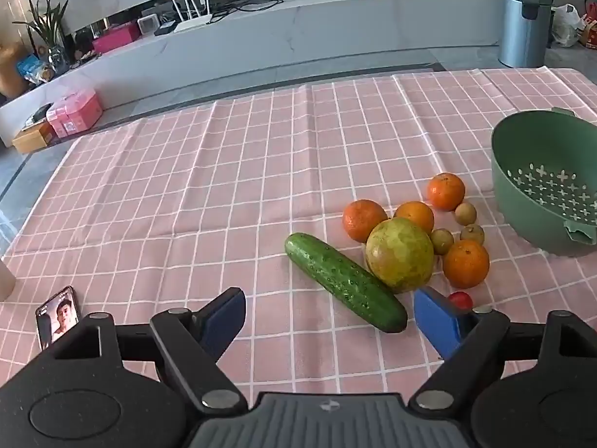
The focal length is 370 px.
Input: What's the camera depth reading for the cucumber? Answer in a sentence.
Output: Its depth is about 0.318 metres.
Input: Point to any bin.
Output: (525, 25)
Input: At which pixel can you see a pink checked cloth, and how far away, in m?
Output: (230, 174), 0.505 metres
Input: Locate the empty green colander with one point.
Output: (567, 186)
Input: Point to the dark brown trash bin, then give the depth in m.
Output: I don't see any dark brown trash bin in this image.
